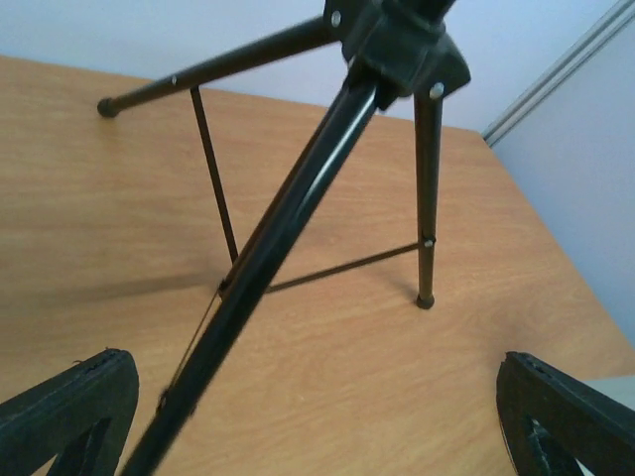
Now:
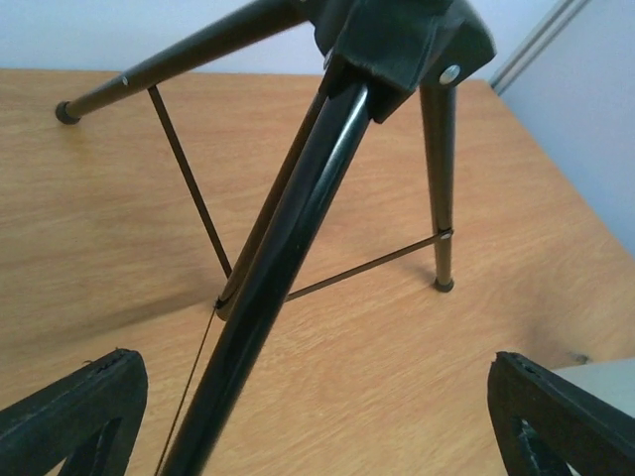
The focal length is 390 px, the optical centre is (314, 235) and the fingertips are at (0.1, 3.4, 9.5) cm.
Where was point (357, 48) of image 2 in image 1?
[373, 54]
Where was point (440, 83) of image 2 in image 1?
[429, 98]
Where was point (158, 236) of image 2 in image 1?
[173, 222]
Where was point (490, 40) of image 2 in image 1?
[467, 68]
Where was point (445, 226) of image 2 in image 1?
[429, 233]
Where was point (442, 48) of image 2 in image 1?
[431, 68]
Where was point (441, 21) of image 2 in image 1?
[431, 48]
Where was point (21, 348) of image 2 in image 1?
[42, 299]
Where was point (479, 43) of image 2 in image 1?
[459, 69]
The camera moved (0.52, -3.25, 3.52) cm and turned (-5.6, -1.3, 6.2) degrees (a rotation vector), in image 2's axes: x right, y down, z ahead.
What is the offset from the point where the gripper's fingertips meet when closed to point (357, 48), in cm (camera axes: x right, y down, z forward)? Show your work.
In image 1: (373, 54)
Lens distortion: small
Corrected for the turn = (373, 54) rotated by (5.6, 1.3, -6.2) degrees = (362, -2)
Disparity in y = -2 − 48 = -50 px
Pixels from centre = -2 − 235 = -237 px
Depth = (focal length × move down − pixels from centre × move ahead) ÷ disparity = (390 × (-3.25) − (-237) × 3.52) ÷ (-50) = (-1267.5 − (-834.24)) ÷ (-50) = -433.26 ÷ (-50) = 8.7 cm
Right of the camera = (x − centre x) × depth ÷ focal length = (357 − 314) × 8.7 ÷ 390 = 1.0 cm
Down from the camera = (y − centre y) × depth ÷ focal length = (48 − 235) × 8.7 ÷ 390 = -4.2 cm
From the fingertips = (right, down, depth) − fingertips = (1.0, -4.2, 8.7) − (0.1, 3.4, 9.5) = (0.9, -7.6, -0.8) cm
Between the fingers? no
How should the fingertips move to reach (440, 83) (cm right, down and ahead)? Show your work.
In image 1: (429, 98)
Lens distortion: small
Corrected for the turn = (429, 98) rotated by (5.6, 1.3, -6.2) degrees = (425, 40)
Disparity in y = 40 − 83 = -43 px
Pixels from centre = 40 − 235 = -195 px
Depth = (focal length × move down − pixels from centre × move ahead) ÷ disparity = (390 × (-3.25) − (-195) × 3.52) ÷ (-43) = (-1267.5 − (-686.4)) ÷ (-43) = -581.1 ÷ (-43) = 13.5 cm
Right of the camera = (x − centre x) × depth ÷ focal length = (440 − 314) × 13.5 ÷ 390 = 4.4 cm
Down from the camera = (y − centre y) × depth ÷ focal length = (83 − 235) × 13.5 ÷ 390 = -5.3 cm
From the fingertips = (right, down, depth) − fingertips = (4.4, -5.3, 13.5) − (0.1, 3.4, 9.5) = (4.3, -8.7, 4.0) cm
Between the fingers? no
